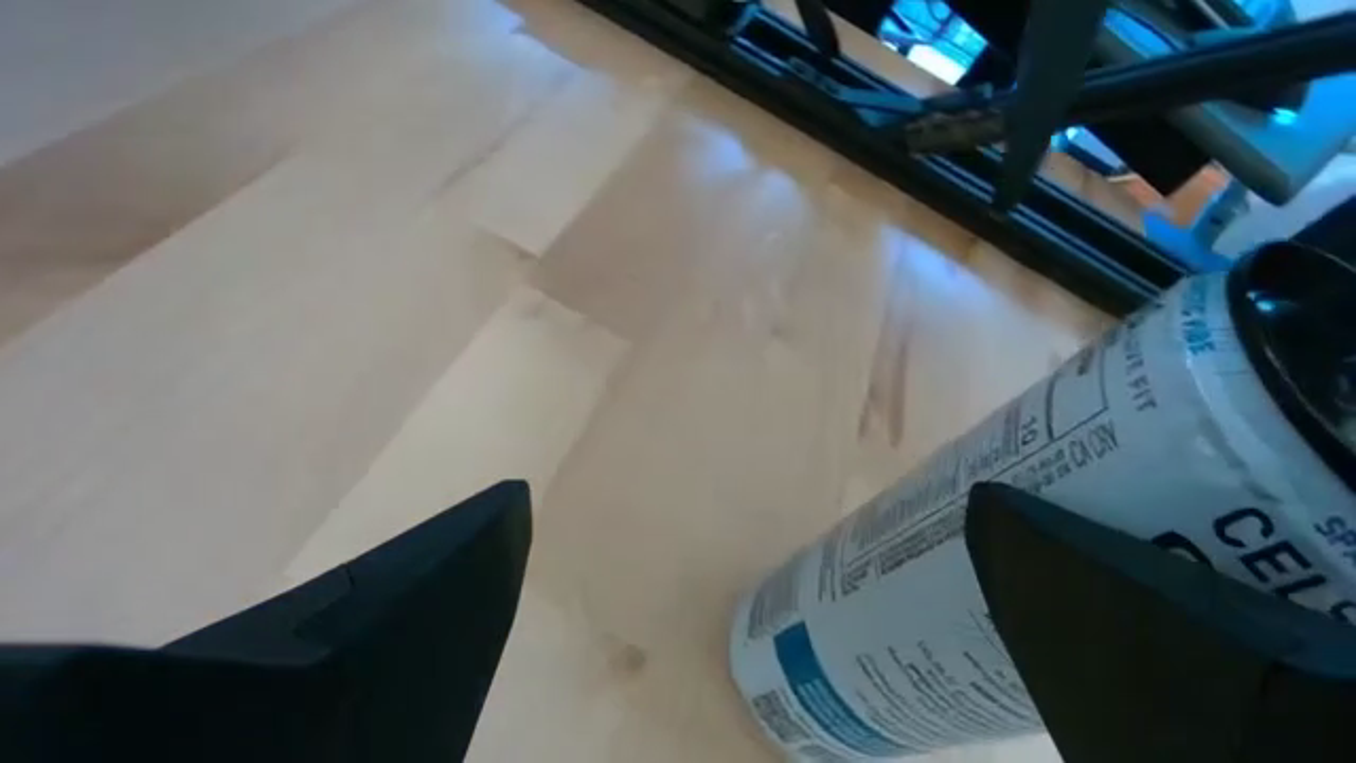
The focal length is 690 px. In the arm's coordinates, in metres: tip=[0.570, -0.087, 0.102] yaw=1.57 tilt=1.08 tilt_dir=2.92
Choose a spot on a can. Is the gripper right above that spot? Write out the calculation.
Can: pixel (1183, 433)
Spot straight below the gripper: (577, 682)
Offset right in the image ~ 0.046 m
Offset up in the image ~ -0.001 m
Image right, in the arm's axes = (cos(yaw), sin(yaw)) = (cos(1.57), sin(1.57)) = (0.001, 1.000)
Image up, in the arm's axes = (-sin(yaw), cos(yaw)) = (-1.000, 0.001)
Move = offset right * image right + offset up * image up = 0.046 * (0.001, 1.000) + (-0.001) * (-1.000, 0.001) = (0.001, 0.046) m
Goal = tip + move = (0.570, -0.087) + (0.001, 0.046) = (0.571, -0.041) m
Distance to move = sqrt(0.001**2 + 0.046**2) = 0.046 m
Lined up (within 0.02 m)? 0.046 >= 0.02, so no
